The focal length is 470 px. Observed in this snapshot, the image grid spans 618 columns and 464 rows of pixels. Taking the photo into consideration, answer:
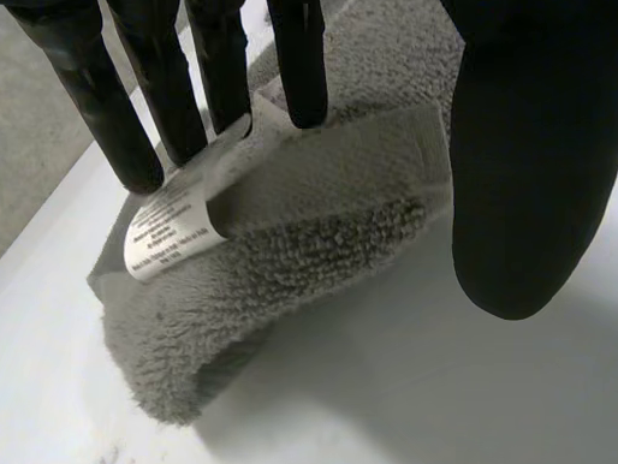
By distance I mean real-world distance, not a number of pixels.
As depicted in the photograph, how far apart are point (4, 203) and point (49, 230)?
153mm

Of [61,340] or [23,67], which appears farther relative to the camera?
[23,67]

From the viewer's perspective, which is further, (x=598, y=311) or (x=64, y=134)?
(x=64, y=134)

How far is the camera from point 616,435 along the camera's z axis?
139mm

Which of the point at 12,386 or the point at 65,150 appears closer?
the point at 12,386

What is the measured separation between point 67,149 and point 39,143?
0.038m

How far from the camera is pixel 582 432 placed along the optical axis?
14.4cm

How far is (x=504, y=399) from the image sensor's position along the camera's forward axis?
0.522 feet

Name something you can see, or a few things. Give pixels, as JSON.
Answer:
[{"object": "white label", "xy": [171, 232]}]

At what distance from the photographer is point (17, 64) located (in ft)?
2.072

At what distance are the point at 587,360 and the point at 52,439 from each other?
0.282m

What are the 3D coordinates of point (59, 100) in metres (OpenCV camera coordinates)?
(-0.354, -0.187, 0.667)

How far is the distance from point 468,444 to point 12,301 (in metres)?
0.496

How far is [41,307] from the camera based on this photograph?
41.8 centimetres

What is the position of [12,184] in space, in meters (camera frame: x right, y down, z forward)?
(-0.416, -0.067, 0.655)

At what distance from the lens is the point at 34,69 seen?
2.109 ft

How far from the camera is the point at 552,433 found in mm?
147

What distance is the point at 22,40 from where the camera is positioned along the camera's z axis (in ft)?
2.062
